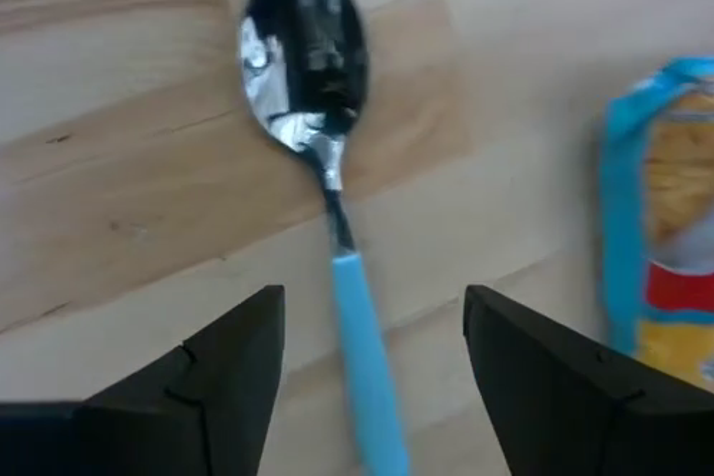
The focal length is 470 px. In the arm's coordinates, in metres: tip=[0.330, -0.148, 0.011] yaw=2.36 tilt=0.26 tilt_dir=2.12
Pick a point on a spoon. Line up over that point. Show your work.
Spoon: pixel (301, 52)
Spot straight below the gripper: (361, 273)
Offset right in the picture ≈ -0.014 m
Offset up in the picture ≈ 0.055 m
Picture right, in the arm's axes = (cos(yaw), sin(yaw)) = (cos(2.36), sin(2.36)) = (-0.710, 0.704)
Picture up, in the arm's axes = (-sin(yaw), cos(yaw)) = (-0.704, -0.710)
Move = offset right × picture right + offset up × picture up = -0.014 × (-0.710, 0.704) + 0.055 × (-0.704, -0.710) = (-0.029, -0.049) m
Target = tip + move = (0.330, -0.148) + (-0.029, -0.049) = (0.301, -0.197) m
Length of the move = √((-0.029)² + (-0.049)²) = 0.057 m
Lined up before the move (within 0.02 m)? 0.057 ≥ 0.02, so no
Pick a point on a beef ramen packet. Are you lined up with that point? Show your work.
Beef ramen packet: pixel (697, 136)
Spot straight below the gripper: (361, 273)
Offset right in the picture ≈ 0.074 m
Offset up in the picture ≈ 0.037 m
Picture right, in the arm's axes = (cos(yaw), sin(yaw)) = (cos(2.36), sin(2.36)) = (-0.710, 0.704)
Picture up, in the arm's axes = (-sin(yaw), cos(yaw)) = (-0.704, -0.710)
Move = offset right × picture right + offset up × picture up = 0.074 × (-0.710, 0.704) + 0.037 × (-0.704, -0.710) = (-0.079, 0.026) m
Target = tip + move = (0.330, -0.148) + (-0.079, 0.026) = (0.251, -0.122) m
Length of the move = √((-0.079)² + 0.026²) = 0.083 m
Lined up (within 0.02 m)? 0.083 ≥ 0.02, so no
